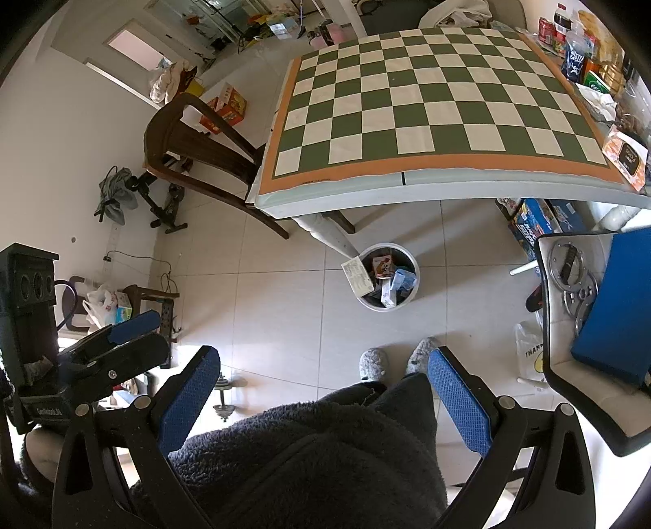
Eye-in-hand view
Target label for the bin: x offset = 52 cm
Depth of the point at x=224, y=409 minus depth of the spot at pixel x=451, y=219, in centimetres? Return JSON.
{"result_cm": 26}
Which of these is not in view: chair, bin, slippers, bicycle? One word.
Bicycle
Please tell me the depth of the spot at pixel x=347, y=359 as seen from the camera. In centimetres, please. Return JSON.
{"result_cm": 112}
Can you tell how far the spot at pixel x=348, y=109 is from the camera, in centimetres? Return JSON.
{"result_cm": 51}
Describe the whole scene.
A person in dark clothes and grey slippers stands on a tiled floor, with black gripper arms with blue pads in the foreground. Ahead is a table with a green and white checkered cover and a full waste bin beneath it. A wooden chair is on the left, and a seat holding a blue object is on the right.
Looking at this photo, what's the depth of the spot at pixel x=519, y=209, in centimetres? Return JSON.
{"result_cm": 74}
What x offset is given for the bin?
The x offset given for the bin is 52 cm.
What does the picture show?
It shows a wide view of a cluttered room with a checkered table, a wooden chair, a waste bin and black gripper arms in front of a standing person.
